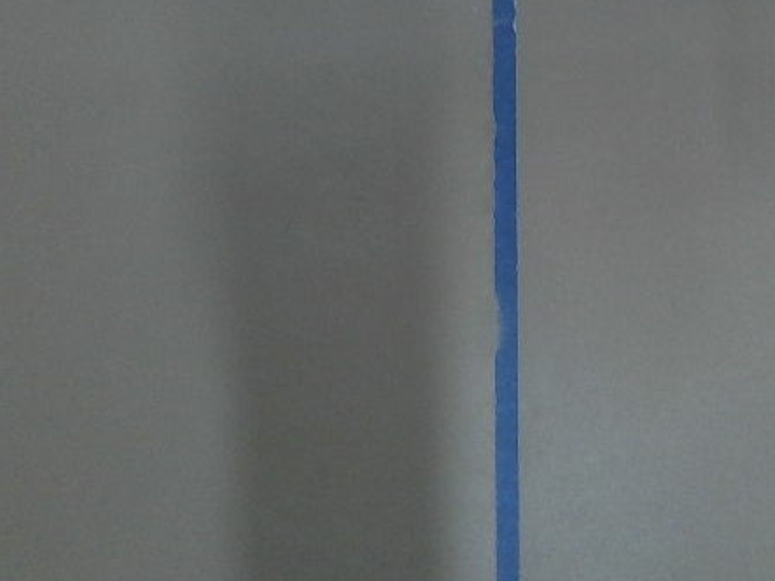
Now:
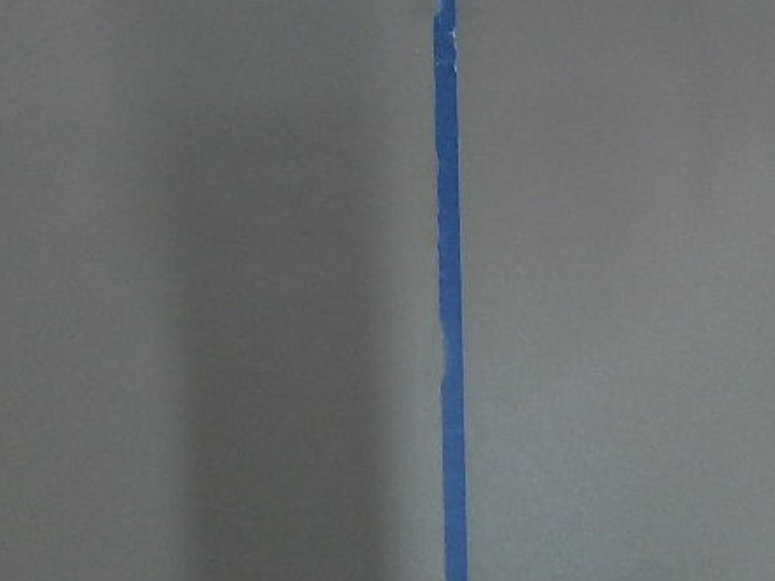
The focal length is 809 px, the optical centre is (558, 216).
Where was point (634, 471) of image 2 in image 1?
[695, 455]
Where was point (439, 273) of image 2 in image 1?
[495, 242]
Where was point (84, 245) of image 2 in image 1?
[137, 207]
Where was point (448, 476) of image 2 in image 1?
[501, 454]
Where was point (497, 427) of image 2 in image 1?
[553, 404]
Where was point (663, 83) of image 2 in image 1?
[735, 43]
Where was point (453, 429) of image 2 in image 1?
[507, 405]
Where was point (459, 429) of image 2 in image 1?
[513, 405]
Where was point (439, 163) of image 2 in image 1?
[497, 127]
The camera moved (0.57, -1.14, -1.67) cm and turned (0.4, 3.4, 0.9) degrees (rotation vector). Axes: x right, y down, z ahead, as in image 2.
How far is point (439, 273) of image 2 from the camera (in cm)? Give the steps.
Match in image 1: (495, 242)
Lens distortion: small
Corrected for the turn = (495, 242) rotated by (-0.4, -3.4, -0.9) degrees = (447, 249)
Shift in y = 249 - 273 = -24 px
Pixels from centre = 249 - 216 = 33 px
Depth = (focal length × move down - pixels from centre × move ahead) / shift = (809 × (-1.14) - 33 × (-1.67)) / (-24) = (-922.26 - (-55.11)) / (-24) = -867.15 / (-24) = 36.1 cm
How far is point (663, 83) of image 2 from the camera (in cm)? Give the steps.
Match in image 1: (735, 43)
Lens distortion: small
Corrected for the turn = (735, 43) rotated by (-0.4, -3.4, -0.9) degrees = (682, 48)
Shift in y = 48 - 83 = -35 px
Pixels from centre = 48 - 216 = -168 px
Depth = (focal length × move down - pixels from centre × move ahead) / shift = (809 × (-1.14) - (-168) × (-1.67)) / (-35) = (-922.26 - 280.56) / (-35) = -1202.82 / (-35) = 34.4 cm
